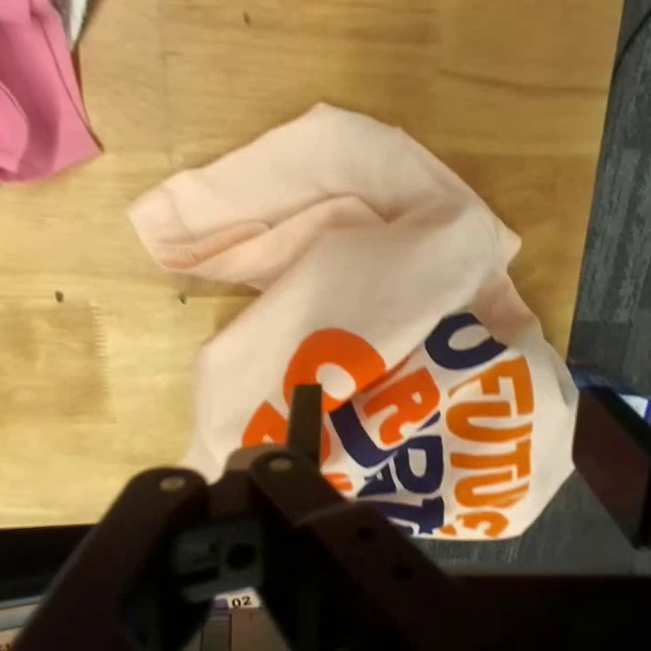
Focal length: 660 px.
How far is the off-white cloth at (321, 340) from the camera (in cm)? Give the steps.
Real size ≈ 16.9 cm
Edges: (195, 369), (519, 297)
Apparent size = sqrt((519 - 195)^2 + (369 - 297)^2) = 332 px
Distance = focal length * real size / apparent size = 660 * 16.9 / 332 = 33.6 cm
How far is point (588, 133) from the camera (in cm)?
36.3
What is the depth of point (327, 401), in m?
0.298
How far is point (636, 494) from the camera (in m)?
0.136
